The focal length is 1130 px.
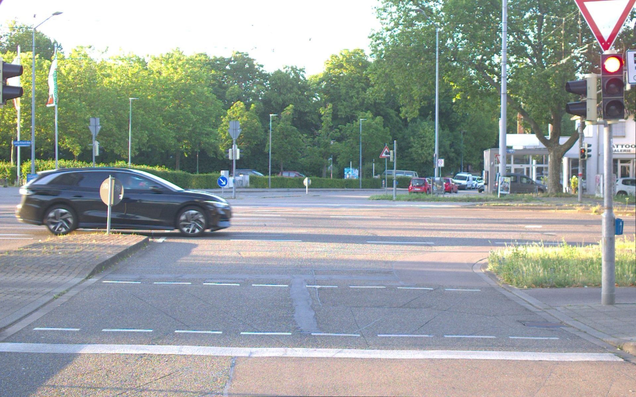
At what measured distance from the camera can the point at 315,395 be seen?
27.6 feet

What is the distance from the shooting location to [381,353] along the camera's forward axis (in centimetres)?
1044

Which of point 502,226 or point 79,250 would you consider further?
point 502,226

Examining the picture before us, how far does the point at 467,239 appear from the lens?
26420 millimetres

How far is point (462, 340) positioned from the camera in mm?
11369

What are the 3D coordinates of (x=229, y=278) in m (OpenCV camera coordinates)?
(-1.28, 1.23, 16.72)

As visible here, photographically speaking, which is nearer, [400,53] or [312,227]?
[312,227]

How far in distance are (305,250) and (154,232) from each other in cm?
546

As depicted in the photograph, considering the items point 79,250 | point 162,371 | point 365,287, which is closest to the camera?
point 162,371

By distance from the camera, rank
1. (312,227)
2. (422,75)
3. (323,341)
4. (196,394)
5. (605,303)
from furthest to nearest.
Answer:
(422,75) → (312,227) → (605,303) → (323,341) → (196,394)

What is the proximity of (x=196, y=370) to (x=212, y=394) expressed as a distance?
3.21ft

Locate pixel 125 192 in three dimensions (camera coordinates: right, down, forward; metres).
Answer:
(-4.07, -0.05, 24.20)

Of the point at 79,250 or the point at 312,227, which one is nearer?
the point at 79,250

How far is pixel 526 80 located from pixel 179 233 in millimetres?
40722

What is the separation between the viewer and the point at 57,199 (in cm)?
2564

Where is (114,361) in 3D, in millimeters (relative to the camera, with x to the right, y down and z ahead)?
(-1698, 1397, 9572)

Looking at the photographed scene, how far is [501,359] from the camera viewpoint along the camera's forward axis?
1012cm

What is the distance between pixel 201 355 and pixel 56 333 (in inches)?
80.7

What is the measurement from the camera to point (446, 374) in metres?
9.22

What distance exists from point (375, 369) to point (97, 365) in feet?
7.55

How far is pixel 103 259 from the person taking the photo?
17940 mm

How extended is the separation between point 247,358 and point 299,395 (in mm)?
1619

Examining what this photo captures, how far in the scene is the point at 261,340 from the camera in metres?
11.0
